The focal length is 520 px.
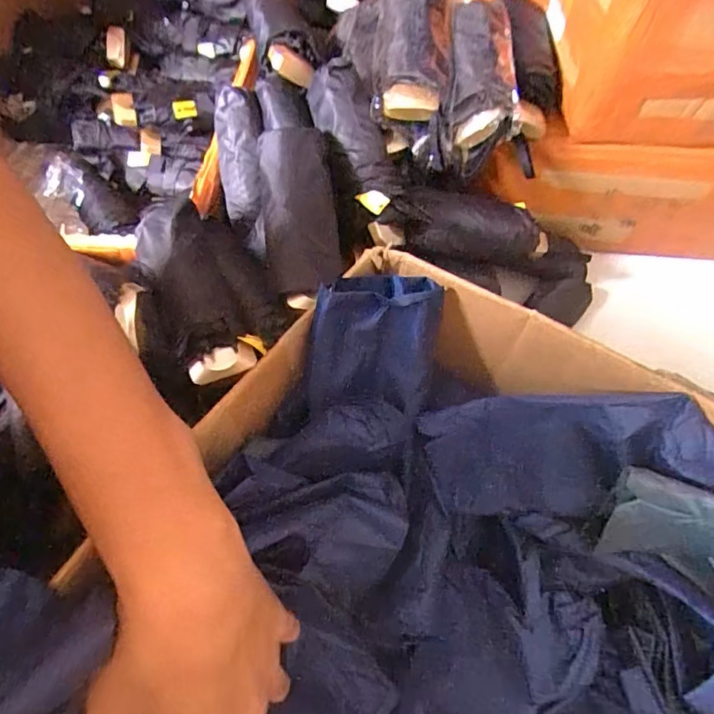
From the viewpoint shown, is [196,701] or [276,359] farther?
[276,359]

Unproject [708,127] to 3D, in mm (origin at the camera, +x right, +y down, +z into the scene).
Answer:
(331, -216, 507)

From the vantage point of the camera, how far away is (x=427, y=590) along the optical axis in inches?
12.58

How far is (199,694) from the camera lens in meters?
0.21

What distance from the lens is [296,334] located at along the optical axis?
0.889 ft

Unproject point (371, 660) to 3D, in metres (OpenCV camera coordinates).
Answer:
(0.008, 0.181, 0.315)

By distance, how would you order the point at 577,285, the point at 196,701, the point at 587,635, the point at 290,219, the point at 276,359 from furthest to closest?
the point at 577,285 → the point at 290,219 → the point at 587,635 → the point at 276,359 → the point at 196,701

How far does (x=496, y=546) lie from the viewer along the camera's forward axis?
318 millimetres

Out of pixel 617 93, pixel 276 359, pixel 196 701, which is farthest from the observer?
pixel 617 93

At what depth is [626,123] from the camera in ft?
1.66

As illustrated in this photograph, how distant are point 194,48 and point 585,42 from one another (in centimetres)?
53.1

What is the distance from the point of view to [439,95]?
47.5 cm

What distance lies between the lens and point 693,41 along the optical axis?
43.0 centimetres

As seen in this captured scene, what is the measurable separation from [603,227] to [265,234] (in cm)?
42.7

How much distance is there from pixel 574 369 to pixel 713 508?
0.289 ft

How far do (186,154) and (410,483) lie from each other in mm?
551

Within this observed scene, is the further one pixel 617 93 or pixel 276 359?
pixel 617 93

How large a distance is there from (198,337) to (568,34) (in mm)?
442

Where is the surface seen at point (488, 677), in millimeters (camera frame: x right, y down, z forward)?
(74, 182, 303)

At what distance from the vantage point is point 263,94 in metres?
0.48

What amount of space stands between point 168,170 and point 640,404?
630mm

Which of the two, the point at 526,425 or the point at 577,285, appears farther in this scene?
the point at 577,285

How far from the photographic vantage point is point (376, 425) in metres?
0.31
